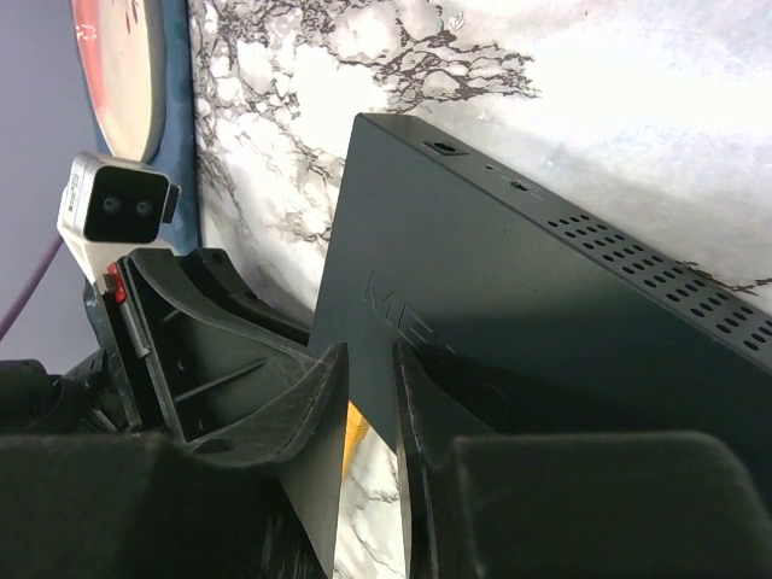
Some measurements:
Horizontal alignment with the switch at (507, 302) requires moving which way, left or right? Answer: Right.
